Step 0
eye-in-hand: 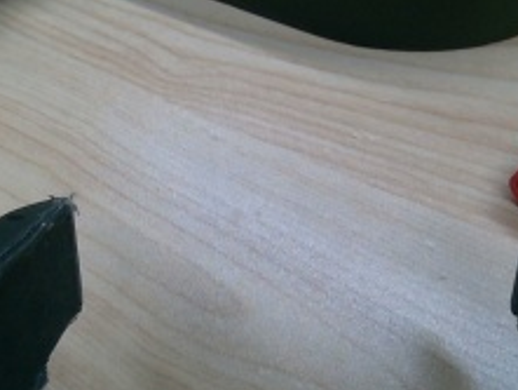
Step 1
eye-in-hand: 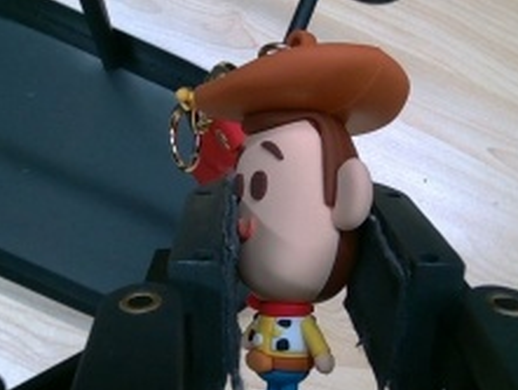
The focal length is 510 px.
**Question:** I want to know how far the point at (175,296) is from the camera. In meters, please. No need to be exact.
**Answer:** 0.07m

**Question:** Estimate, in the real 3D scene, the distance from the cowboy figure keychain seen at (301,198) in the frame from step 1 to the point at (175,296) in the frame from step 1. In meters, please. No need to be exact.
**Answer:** 0.03m

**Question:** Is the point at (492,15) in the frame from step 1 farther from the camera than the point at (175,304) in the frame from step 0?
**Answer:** Yes

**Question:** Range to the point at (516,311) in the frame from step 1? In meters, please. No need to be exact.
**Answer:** 0.07m

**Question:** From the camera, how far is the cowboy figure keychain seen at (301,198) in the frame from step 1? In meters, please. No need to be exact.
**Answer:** 0.09m

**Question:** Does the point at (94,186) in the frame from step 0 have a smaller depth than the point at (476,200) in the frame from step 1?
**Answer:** Yes

